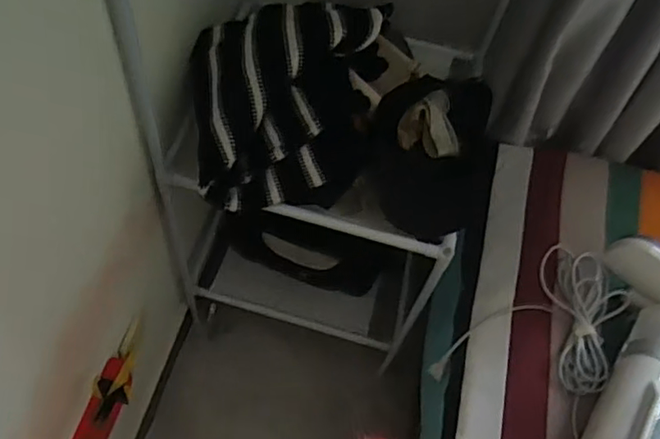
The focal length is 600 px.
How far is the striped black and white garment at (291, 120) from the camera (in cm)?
84.9
